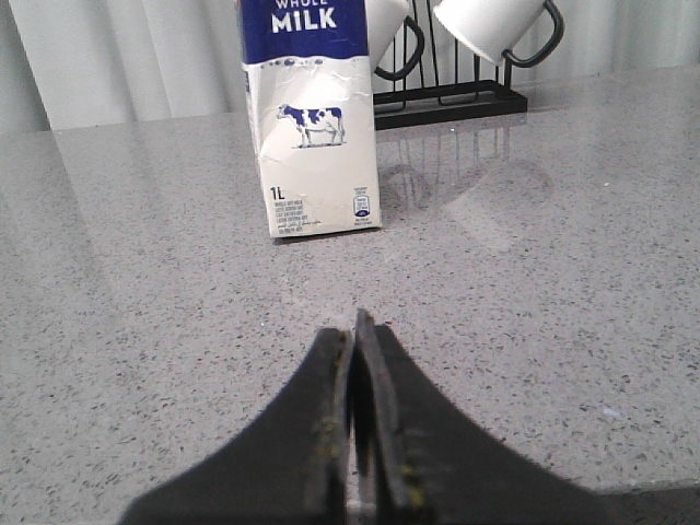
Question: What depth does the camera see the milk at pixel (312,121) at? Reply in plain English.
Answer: Looks like 31.9 centimeters.

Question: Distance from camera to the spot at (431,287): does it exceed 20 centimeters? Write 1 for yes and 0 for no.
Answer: 1

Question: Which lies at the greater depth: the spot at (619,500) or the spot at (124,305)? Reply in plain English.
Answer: Looks like the spot at (124,305).

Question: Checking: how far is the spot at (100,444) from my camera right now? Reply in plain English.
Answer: Depth: 20.9 centimeters.

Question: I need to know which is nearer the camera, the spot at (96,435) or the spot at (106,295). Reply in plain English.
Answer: The spot at (96,435), I think.

